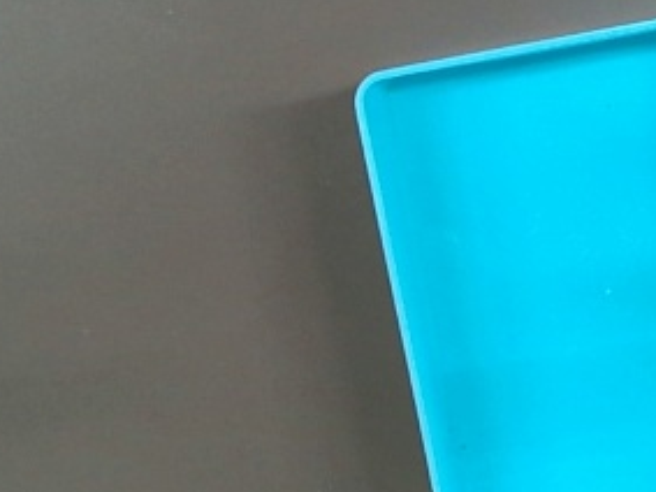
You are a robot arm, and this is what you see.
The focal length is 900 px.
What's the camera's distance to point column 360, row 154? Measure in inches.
21.0 in
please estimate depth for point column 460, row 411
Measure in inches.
22.4 in
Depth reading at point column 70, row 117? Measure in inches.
21.4 in
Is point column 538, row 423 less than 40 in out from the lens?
yes
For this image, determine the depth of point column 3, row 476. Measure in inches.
23.9 in
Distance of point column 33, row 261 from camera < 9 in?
no
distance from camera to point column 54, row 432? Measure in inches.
23.5 in
